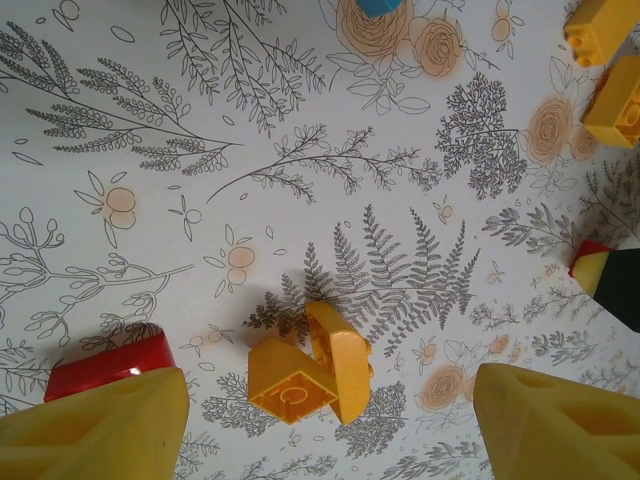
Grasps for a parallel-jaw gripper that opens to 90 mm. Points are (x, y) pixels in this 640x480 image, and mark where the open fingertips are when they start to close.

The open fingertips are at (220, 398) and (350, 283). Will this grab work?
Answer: Yes

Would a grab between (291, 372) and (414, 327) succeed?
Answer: No

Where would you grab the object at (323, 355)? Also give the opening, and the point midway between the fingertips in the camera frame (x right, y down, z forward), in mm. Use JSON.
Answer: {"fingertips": [[248, 412], [372, 319]], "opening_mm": 83, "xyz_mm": [-6, 68, 213]}

